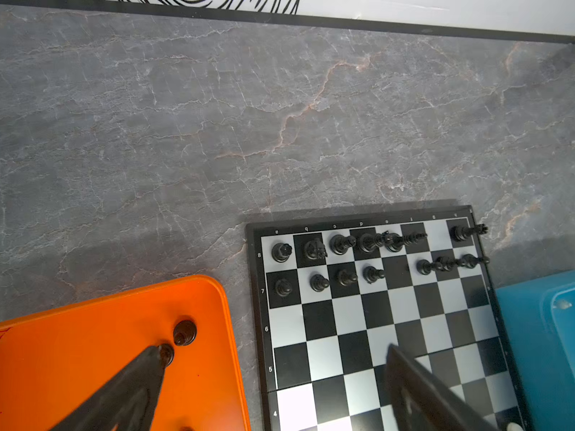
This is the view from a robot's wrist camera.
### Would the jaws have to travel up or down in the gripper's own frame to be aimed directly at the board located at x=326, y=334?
down

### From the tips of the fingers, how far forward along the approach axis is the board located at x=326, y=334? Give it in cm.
approx. 9.9 centimeters

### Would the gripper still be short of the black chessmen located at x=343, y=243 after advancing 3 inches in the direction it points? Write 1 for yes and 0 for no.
1

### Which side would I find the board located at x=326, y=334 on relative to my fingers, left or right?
right

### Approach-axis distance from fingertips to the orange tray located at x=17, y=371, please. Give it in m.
approx. 0.062 meters

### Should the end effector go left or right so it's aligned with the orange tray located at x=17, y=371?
left

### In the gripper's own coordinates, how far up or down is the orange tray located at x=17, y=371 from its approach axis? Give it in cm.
down by 9.9 centimeters

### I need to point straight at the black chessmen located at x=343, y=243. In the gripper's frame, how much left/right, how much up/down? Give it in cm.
right by 7.1 centimeters; down by 4.3 centimeters

